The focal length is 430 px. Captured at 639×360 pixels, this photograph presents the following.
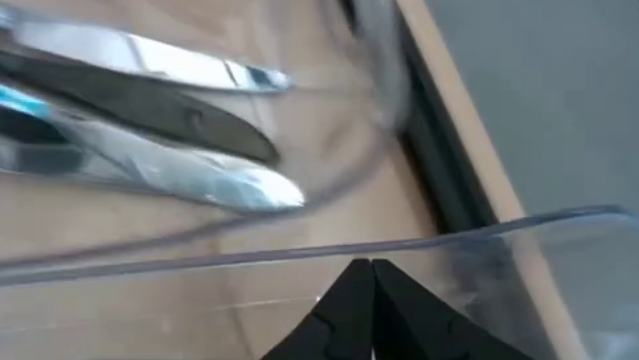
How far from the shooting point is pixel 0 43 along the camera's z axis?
0.19 metres

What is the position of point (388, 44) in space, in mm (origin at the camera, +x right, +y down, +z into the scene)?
(34, -67, 216)

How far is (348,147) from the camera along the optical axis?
8.01 inches

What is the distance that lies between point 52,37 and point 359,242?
0.538 feet

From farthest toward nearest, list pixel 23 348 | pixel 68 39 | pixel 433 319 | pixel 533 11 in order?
pixel 533 11, pixel 68 39, pixel 23 348, pixel 433 319

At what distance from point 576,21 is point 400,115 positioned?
0.93 metres

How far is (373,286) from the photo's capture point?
0.09 meters

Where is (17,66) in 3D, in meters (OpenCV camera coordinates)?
(-0.127, -0.048, 0.187)

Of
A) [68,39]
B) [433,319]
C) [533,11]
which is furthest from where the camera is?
[533,11]

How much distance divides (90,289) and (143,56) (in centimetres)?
10.5

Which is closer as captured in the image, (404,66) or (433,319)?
(433,319)

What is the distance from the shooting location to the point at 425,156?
199 millimetres

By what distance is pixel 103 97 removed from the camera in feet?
0.63

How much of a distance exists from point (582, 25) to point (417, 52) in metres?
0.93

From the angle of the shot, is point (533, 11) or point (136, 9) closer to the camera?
point (136, 9)

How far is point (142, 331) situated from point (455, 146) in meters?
0.15

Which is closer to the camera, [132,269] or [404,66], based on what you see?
[132,269]

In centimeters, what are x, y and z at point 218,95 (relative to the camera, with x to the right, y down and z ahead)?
(-4.6, -3.9, 20.3)

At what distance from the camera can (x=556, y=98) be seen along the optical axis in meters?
0.84

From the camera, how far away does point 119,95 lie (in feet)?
0.63

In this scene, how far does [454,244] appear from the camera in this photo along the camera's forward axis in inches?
7.57

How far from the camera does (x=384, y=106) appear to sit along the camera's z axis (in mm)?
211

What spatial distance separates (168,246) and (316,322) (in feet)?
0.42
